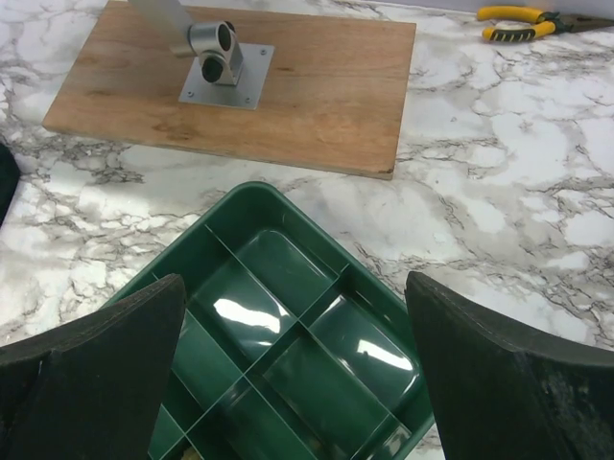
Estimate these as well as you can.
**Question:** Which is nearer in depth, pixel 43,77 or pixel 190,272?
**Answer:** Pixel 190,272.

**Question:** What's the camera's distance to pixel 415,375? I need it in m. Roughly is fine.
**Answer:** 0.34 m.

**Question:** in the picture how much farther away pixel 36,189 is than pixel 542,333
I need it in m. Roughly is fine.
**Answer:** 0.37 m.

